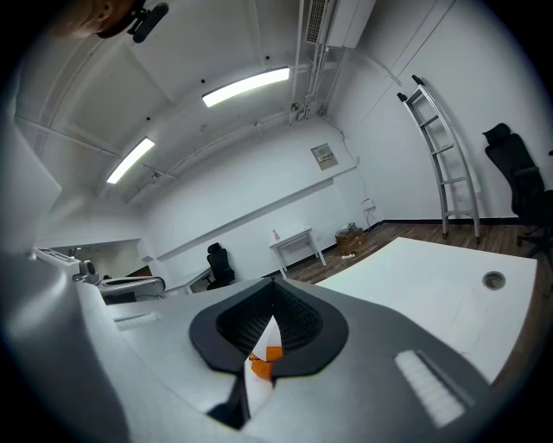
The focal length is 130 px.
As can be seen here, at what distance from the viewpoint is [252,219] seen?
8.331 feet

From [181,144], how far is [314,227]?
3057 mm

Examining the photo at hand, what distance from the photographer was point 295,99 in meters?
1.97

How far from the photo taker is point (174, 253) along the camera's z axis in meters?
2.56

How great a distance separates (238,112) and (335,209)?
8.583ft

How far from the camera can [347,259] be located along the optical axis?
6.068 ft

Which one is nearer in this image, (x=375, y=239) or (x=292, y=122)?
(x=375, y=239)

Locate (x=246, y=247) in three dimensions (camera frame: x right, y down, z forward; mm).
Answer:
(-630, 612, 2536)

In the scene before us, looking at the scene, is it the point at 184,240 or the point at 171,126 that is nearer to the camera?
the point at 171,126

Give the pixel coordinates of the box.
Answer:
(263, 358)

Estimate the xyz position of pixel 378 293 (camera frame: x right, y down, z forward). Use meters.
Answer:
(0.287, 0.220, 0.284)

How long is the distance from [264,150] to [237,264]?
2393 mm

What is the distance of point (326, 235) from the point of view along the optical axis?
2494mm

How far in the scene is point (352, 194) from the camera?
2441 mm

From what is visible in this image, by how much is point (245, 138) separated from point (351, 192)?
2.47 m

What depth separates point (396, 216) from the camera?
1925mm

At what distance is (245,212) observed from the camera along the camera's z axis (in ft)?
8.15
